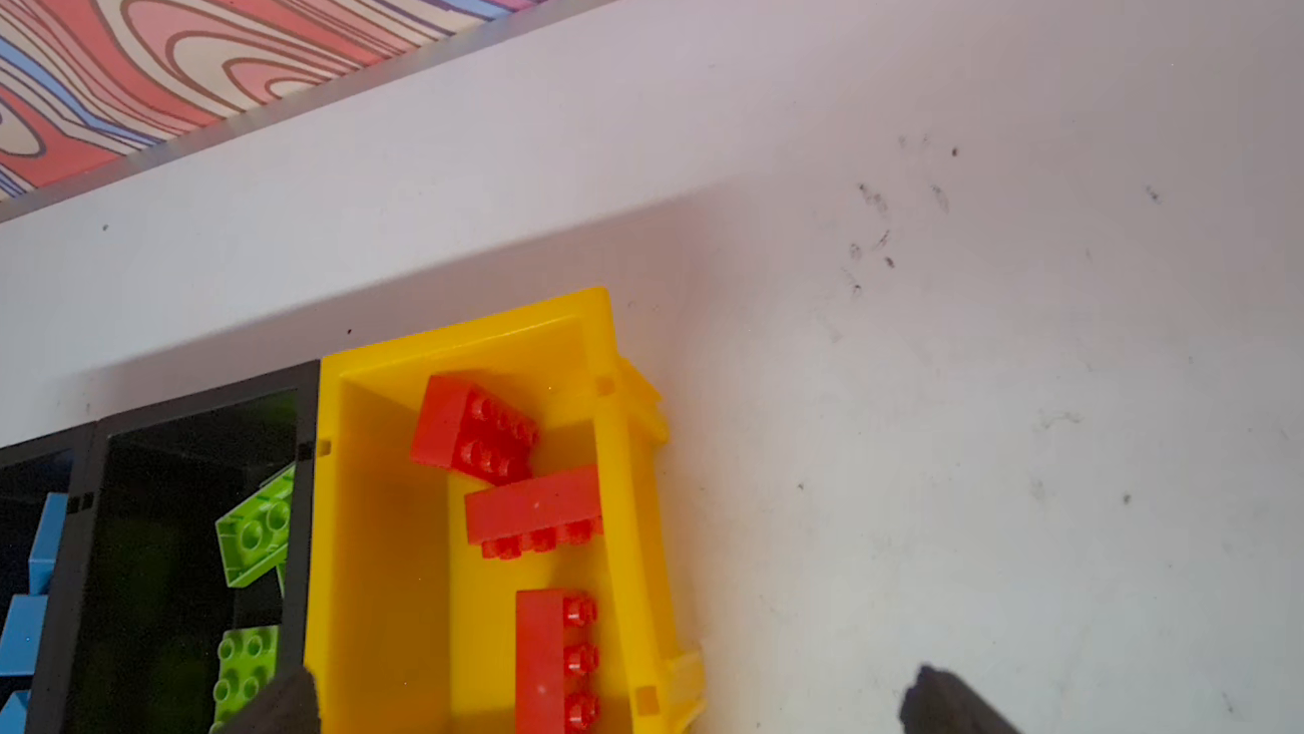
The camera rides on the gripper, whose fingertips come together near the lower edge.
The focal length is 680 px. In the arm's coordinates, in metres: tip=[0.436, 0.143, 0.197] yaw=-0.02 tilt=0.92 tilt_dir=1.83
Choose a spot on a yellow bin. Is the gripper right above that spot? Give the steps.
Yellow bin: at (359, 560)
Going straight down, the gripper lands at: (767, 661)
Gap right in the image ≈ -0.134 m
Gap up in the image ≈ 0.033 m
Image right, in the arm's axes = (cos(yaw), sin(yaw)) = (cos(-0.02), sin(-0.02)) = (1.000, -0.020)
Image up, in the arm's axes = (-sin(yaw), cos(yaw)) = (0.020, 1.000)
Move = gap right × image right + gap up × image up = -0.134 × (1.000, -0.020) + 0.033 × (0.020, 1.000) = (-0.133, 0.036) m
Goal = tip + move = (0.436, 0.143) + (-0.133, 0.036) = (0.303, 0.179) m
Length of the move = √((-0.133)² + 0.036²) = 0.138 m
Lined up (within 0.02 m)? 0.138 ≥ 0.02, so no
